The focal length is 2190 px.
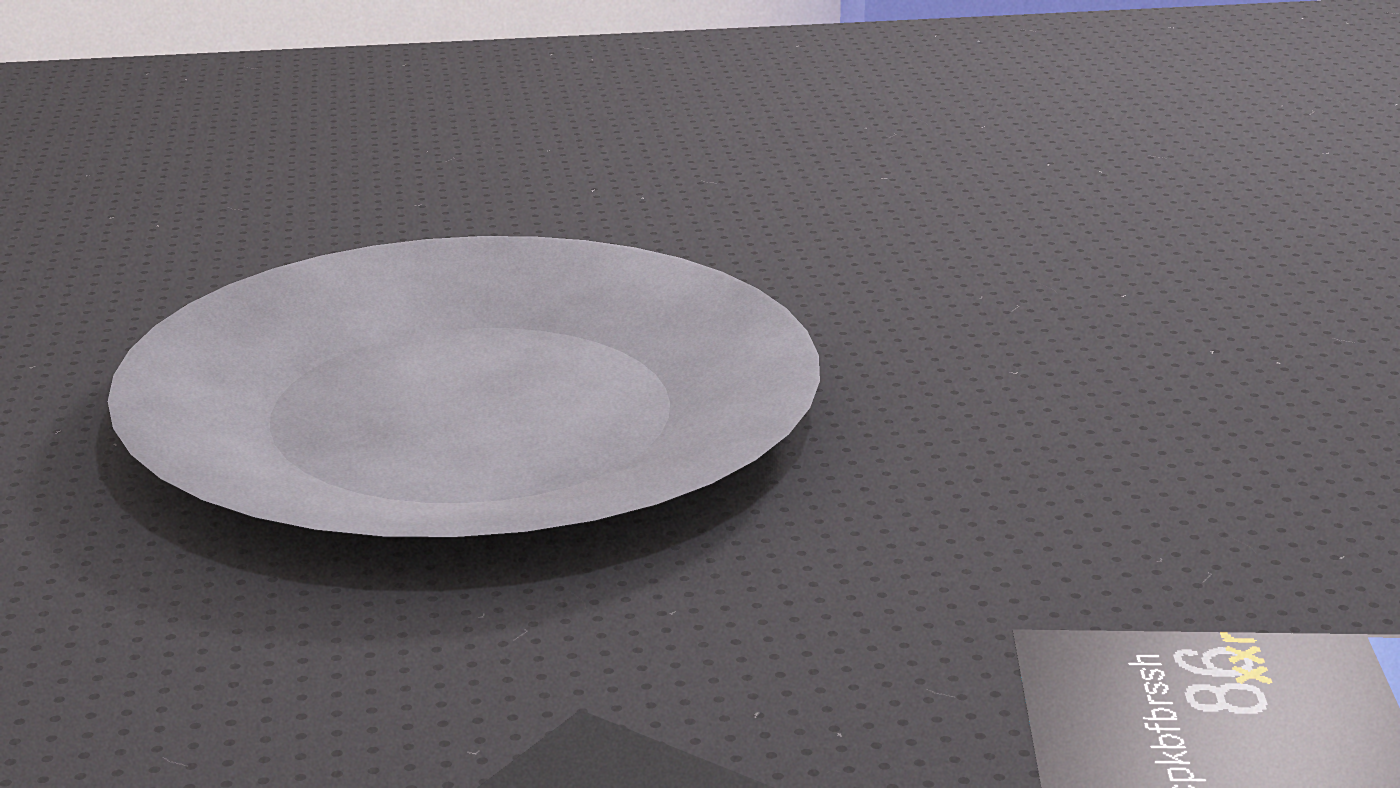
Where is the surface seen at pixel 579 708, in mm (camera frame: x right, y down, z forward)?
(-29, 76, 533)

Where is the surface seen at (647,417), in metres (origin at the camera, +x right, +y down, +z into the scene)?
(-0.016, 0.007, 0.668)

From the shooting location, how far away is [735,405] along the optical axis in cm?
65.7

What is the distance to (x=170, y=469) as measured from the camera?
1.994ft

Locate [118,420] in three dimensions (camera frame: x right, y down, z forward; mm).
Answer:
(-168, 8, 634)

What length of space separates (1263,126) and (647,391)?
14.45 inches

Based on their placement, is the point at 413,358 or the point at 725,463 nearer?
the point at 725,463

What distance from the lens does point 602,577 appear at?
589 mm

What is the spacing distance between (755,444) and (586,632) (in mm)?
86

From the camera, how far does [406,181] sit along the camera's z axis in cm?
86.8

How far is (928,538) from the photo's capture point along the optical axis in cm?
60.8

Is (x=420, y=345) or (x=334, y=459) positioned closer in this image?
(x=334, y=459)

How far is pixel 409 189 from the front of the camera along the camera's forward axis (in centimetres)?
86.0

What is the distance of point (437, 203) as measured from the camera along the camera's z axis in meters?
0.85

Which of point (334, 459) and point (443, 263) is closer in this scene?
point (334, 459)

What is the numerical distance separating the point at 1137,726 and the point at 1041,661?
3.4cm

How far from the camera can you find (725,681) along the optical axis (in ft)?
1.78

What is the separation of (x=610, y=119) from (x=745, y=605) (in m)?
0.40

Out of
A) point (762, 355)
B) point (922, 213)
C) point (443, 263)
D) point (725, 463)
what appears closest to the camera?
point (725, 463)

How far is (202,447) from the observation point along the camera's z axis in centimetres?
63.2

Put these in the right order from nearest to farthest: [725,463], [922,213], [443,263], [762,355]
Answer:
[725,463]
[762,355]
[443,263]
[922,213]

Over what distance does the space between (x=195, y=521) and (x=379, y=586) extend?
0.07m

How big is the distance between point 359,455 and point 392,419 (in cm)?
2.5
